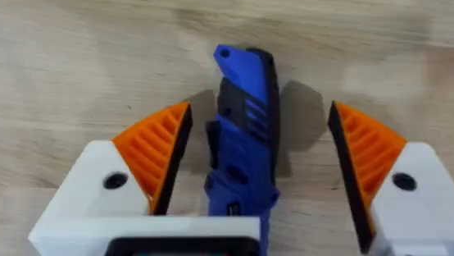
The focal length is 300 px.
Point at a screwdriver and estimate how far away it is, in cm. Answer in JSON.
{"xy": [245, 141], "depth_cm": 20.9}
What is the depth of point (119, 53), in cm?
24.0
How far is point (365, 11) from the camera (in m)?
0.251
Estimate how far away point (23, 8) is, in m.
0.233
